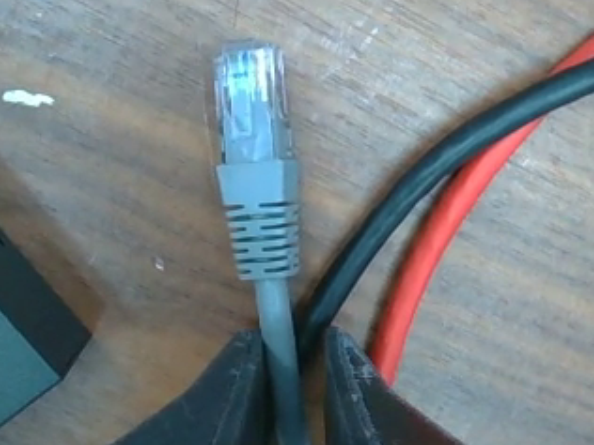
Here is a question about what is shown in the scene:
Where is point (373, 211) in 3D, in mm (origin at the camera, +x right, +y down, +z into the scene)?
(15, -2, 146)

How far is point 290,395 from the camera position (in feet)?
0.471

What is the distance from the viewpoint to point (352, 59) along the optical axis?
0.144m

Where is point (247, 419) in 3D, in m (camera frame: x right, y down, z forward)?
(-0.007, 0.028, 0.102)

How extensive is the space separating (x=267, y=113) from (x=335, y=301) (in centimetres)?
4.0

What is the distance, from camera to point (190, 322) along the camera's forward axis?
150mm

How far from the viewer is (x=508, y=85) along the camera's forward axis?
0.147m

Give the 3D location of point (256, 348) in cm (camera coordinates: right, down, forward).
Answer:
(-0.7, 2.3, 13.3)

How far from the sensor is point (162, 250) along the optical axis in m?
0.147

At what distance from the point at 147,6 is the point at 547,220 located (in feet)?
0.295

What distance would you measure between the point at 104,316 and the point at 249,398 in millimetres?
52

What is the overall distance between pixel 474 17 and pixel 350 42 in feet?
0.081

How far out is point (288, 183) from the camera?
13.5 centimetres

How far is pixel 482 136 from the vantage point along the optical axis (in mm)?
140

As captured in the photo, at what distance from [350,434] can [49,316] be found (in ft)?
0.219

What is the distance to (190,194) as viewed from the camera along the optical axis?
0.479 ft

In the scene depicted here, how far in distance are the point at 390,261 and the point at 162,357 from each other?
5.0 cm

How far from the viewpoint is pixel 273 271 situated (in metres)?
0.136
